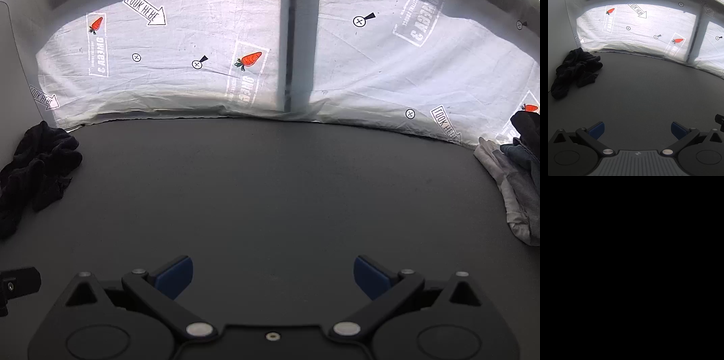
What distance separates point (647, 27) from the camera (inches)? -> About 21.7 inches
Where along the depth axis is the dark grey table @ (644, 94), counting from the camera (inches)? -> About 16.8 inches
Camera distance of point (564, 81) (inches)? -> About 16.8 inches
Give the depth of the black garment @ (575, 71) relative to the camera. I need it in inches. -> About 17.3 inches
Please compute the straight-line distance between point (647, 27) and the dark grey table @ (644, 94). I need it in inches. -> About 17.0 inches
